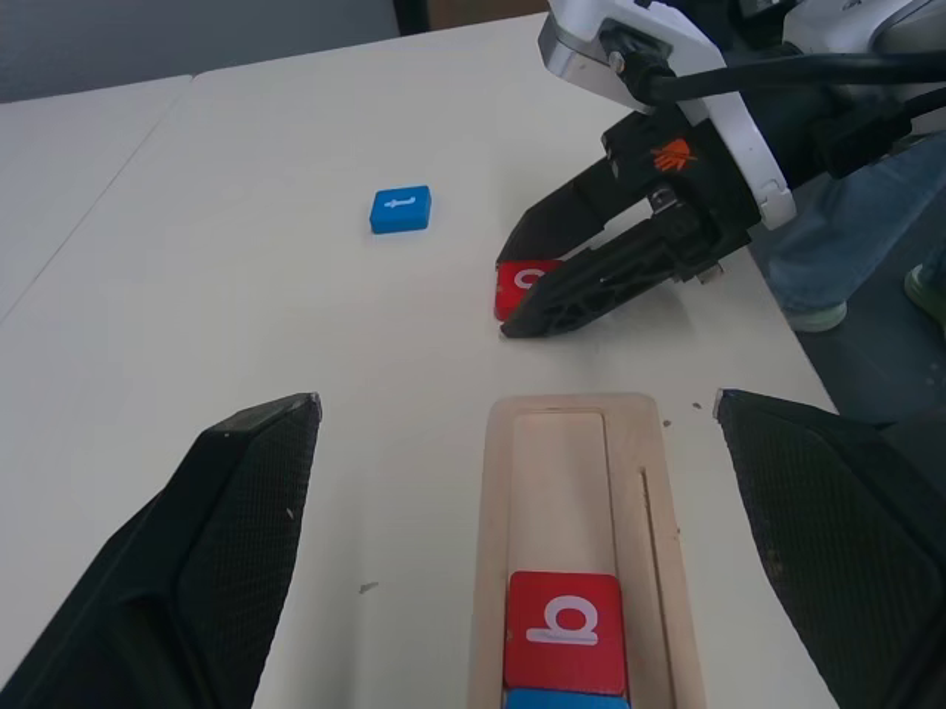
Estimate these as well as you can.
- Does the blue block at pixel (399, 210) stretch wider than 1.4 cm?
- Yes.
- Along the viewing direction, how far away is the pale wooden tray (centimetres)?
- Maybe 18.2 cm.
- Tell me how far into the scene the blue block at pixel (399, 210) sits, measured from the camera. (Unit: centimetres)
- Maybe 30.3 cm.
